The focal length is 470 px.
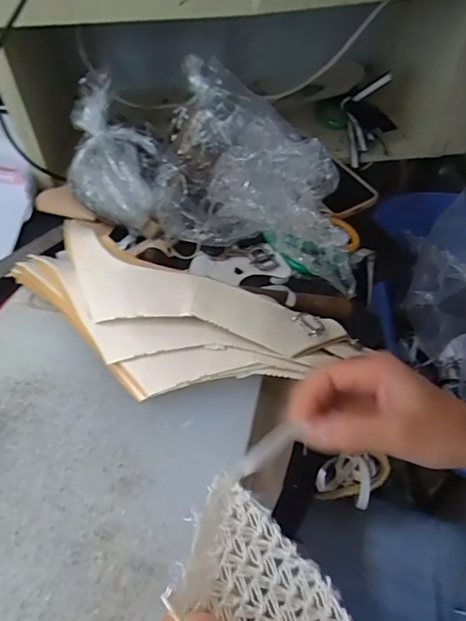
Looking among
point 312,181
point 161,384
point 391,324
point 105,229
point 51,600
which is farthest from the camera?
point 391,324

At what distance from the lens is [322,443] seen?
0.919 feet

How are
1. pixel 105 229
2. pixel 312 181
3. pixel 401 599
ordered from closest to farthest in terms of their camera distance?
pixel 401 599 → pixel 312 181 → pixel 105 229

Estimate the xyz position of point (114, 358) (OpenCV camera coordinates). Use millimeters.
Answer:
(-100, 40, 396)

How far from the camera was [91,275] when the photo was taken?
433 mm

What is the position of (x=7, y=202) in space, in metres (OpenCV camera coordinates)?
(-0.300, -0.144, 0.625)

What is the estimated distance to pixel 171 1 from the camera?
51.6 centimetres

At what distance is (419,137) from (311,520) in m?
0.561

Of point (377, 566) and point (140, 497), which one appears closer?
point (140, 497)

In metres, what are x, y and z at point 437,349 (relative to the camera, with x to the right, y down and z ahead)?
(0.283, 0.054, 0.649)

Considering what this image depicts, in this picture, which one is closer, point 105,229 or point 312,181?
point 312,181

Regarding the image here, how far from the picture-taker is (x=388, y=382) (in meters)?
0.282

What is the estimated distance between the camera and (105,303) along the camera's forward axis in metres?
0.418

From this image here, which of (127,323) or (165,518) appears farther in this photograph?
(127,323)

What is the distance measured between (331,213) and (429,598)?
1.371 feet

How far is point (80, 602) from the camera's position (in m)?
0.292

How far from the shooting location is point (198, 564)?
0.213 m

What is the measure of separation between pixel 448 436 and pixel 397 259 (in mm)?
491

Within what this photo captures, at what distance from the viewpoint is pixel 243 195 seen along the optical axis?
46.8cm

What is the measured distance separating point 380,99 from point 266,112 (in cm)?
20.8

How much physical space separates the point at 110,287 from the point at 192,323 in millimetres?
89

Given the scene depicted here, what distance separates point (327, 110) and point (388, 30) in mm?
145

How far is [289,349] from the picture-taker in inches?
15.31
